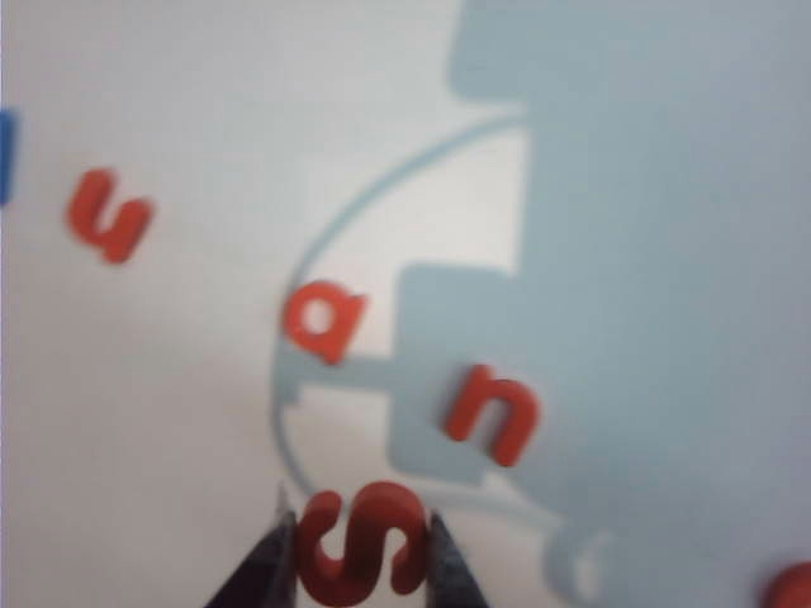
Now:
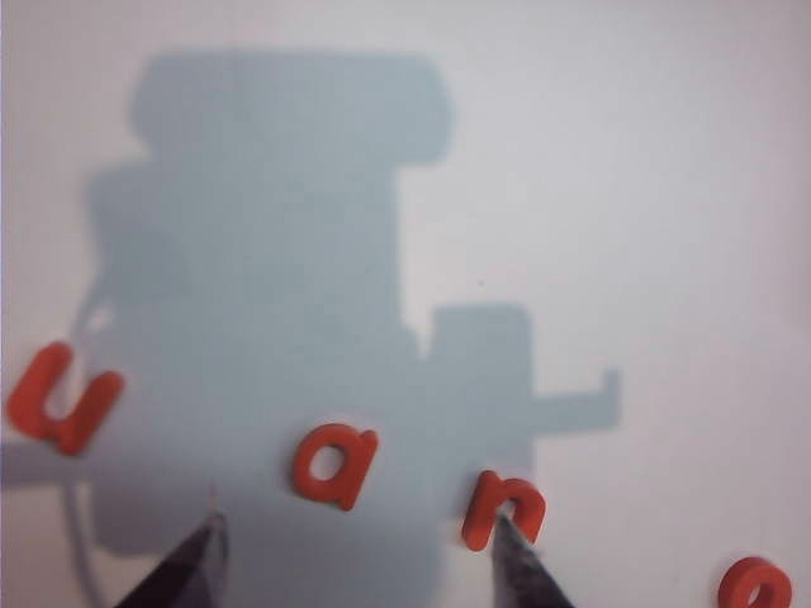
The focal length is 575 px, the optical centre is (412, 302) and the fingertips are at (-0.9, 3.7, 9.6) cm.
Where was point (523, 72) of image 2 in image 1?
out of view
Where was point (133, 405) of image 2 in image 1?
[159, 232]
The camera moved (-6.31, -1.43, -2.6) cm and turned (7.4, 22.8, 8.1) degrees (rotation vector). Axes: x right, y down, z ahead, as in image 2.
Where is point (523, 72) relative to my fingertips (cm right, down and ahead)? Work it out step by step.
Same point in image 1: out of view, so can't triangulate
Depth by eye ≈ 17.3 cm
Right of the camera = (x - centre x) × depth / focal length = (523 - 412) × 17.3 / 575 = 3.3 cm
Down from the camera = (y - centre y) × depth / focal length = (72 - 302) × 17.3 / 575 = -6.9 cm
From the fingertips = (right, down, depth) - fingertips = (3.3, -6.9, 17.3) - (-0.9, 3.7, 9.6) = (4.2, -10.6, 7.7) cm
Is that point where the fingertips would close? no
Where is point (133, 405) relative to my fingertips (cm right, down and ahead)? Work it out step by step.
Same point in image 1: (159, 232)
Lens distortion: small
Corrected for the turn = (159, 232) rotated by (-7.4, -22.8, -8.1) degrees = (-197, 365)
Shift in x = -197 - 133 = -330 px
Pixels from centre = -197 - 412 = -609 px
Depth = (focal length × move right - pixels from centre × move ahead) / shift = (575 × (-6.31) - (-609) × (-2.6)) / (-330) = (-3628.25 - 1583.4) / (-330) = -5211.65 / (-330) = 15.8 cm
Right of the camera = (x - centre x) × depth / focal length = (133 - 412) × 15.8 / 575 = -7.7 cm
Down from the camera = (y - centre y) × depth / focal length = (405 - 302) × 15.8 / 575 = 2.8 cm
From the fingertips = (right, down, depth) - fingertips = (-7.7, 2.8, 15.8) - (-0.9, 3.7, 9.6) = (-6.8, -0.9, 6.2) cm
Is that point where the fingertips would close? no
